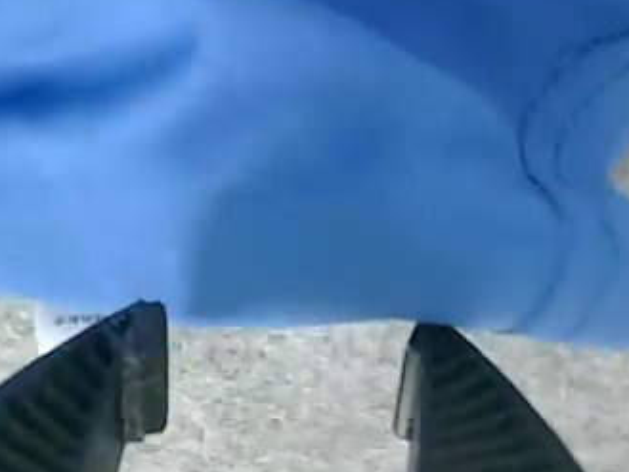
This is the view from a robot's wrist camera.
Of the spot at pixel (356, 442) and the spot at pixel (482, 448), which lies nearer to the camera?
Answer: the spot at pixel (482, 448)
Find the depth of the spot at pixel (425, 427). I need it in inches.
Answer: about 4.2 inches
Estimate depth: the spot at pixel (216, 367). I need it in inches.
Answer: about 7.2 inches
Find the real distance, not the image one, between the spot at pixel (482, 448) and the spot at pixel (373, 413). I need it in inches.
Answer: about 3.5 inches
